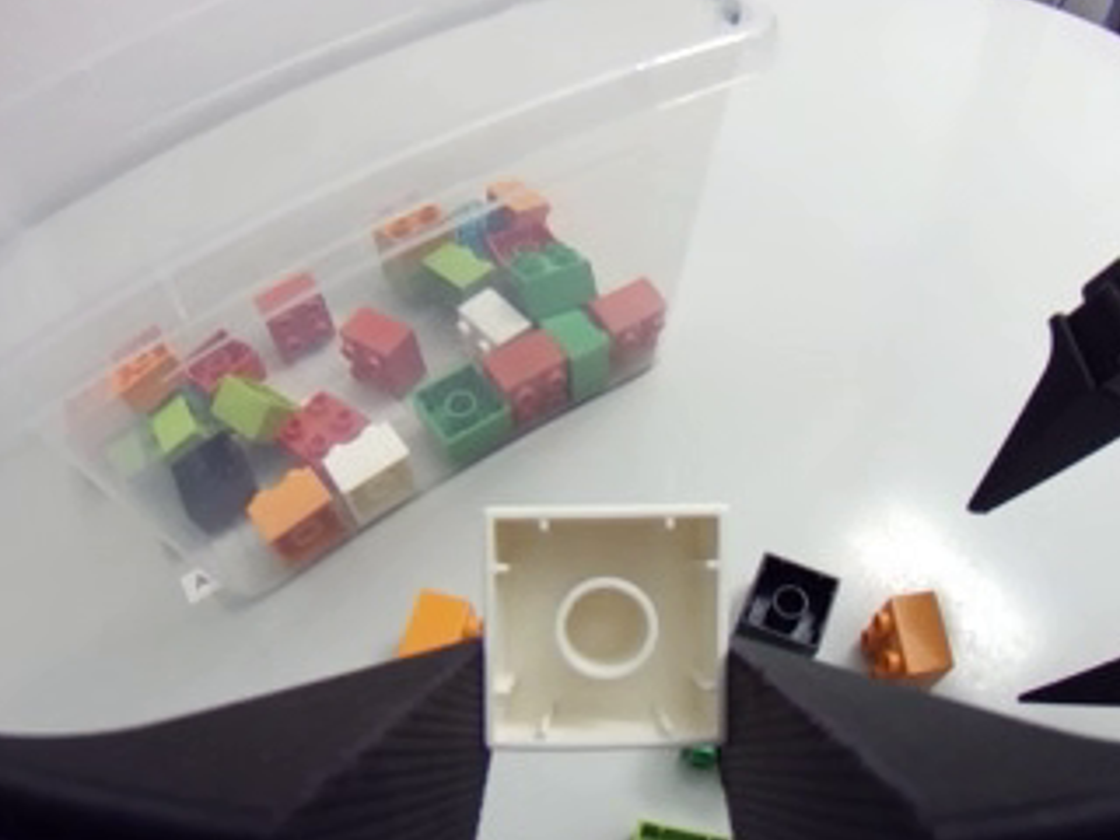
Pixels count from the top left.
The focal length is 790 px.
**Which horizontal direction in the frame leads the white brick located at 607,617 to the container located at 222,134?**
left

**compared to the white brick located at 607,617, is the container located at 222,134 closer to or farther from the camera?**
farther

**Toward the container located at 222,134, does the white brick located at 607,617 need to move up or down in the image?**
up

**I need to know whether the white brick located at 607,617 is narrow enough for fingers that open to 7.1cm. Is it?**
Yes.

